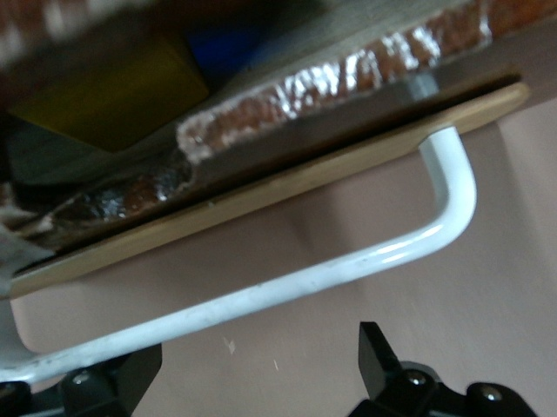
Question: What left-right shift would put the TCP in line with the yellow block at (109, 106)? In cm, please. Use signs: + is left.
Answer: 6.0

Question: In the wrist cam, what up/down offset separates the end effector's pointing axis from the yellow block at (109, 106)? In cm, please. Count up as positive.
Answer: 10.8

